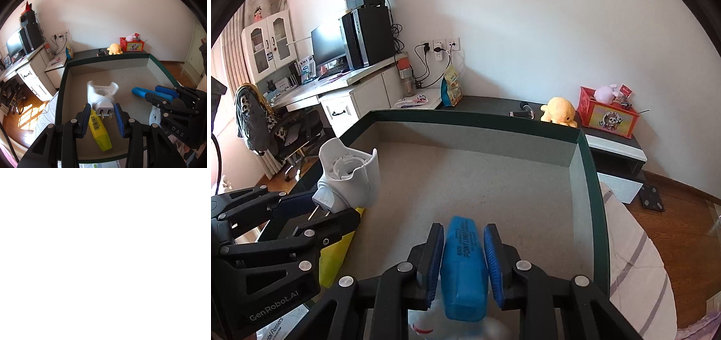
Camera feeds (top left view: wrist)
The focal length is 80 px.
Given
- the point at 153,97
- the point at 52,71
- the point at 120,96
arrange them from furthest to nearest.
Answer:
the point at 52,71 → the point at 120,96 → the point at 153,97

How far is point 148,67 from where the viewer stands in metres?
0.256

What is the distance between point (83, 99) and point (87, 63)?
102 millimetres

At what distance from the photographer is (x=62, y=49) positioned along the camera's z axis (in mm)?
995

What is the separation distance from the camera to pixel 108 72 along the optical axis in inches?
9.67

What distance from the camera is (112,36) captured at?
3.334 ft

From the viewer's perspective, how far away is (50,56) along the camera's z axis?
918 millimetres

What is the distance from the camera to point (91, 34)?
94.7 centimetres

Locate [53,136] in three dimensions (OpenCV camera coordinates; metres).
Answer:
(-0.044, 0.047, 0.050)

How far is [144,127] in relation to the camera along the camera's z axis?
2.64 inches

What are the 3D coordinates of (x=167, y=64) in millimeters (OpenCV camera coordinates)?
(1733, -553, 1509)

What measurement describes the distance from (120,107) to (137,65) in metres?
0.208

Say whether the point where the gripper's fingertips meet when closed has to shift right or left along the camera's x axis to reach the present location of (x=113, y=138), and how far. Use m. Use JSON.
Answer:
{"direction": "right", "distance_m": 0.021}

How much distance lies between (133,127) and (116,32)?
4.056 feet

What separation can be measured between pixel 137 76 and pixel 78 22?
1064 mm

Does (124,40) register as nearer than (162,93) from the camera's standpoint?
No

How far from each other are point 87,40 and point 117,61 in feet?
3.266

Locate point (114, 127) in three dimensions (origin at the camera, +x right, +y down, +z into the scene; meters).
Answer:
(0.025, 0.083, 0.139)

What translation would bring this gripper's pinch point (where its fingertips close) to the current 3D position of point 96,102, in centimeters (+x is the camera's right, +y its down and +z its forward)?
(-0.8, -1.0, -2.0)

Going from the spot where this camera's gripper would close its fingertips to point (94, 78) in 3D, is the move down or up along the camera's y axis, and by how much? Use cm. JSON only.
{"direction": "up", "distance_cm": 5.4}

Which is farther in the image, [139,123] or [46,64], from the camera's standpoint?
[46,64]

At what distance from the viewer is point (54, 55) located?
3.317ft

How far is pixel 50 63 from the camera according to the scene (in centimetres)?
86.5

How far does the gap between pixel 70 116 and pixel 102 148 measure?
9.2 cm

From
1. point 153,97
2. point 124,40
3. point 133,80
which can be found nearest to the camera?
point 153,97

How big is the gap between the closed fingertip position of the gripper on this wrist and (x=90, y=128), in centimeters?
5.0

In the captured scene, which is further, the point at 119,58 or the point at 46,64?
the point at 46,64
